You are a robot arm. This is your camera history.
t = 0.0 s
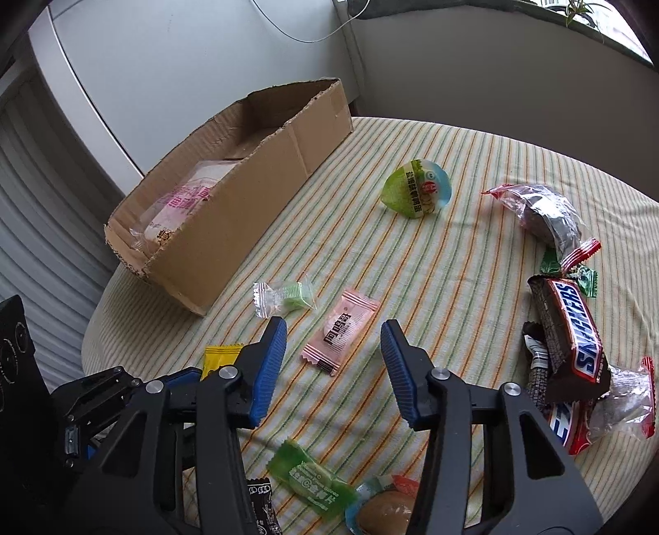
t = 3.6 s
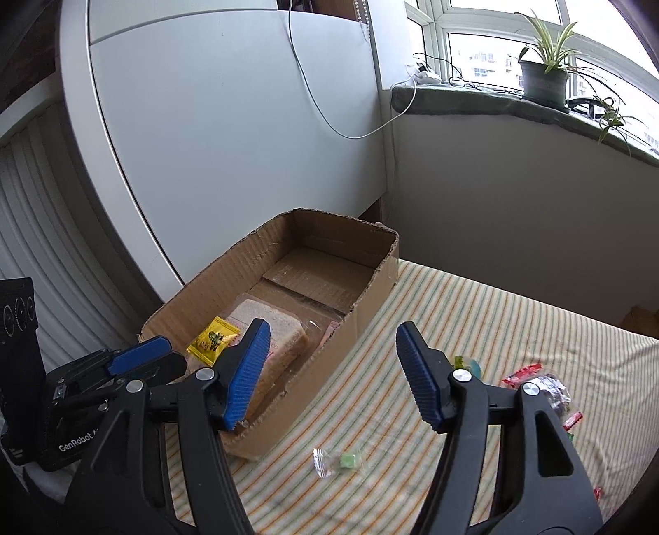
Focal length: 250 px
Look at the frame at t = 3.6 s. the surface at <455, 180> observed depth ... 23 inches
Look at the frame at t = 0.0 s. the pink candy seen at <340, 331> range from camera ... 5 inches
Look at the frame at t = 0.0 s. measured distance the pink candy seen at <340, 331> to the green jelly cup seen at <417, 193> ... 4 inches
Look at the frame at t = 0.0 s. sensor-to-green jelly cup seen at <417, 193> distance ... 6 inches
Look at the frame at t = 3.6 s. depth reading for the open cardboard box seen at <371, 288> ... 8 inches
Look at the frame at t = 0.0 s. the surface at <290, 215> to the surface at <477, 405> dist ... 7 inches
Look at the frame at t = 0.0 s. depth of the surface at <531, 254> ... 5 inches
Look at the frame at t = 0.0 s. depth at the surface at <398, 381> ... 3 inches
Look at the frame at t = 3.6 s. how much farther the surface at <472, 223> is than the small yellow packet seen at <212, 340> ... 17 inches
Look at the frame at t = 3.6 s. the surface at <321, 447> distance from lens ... 6 inches
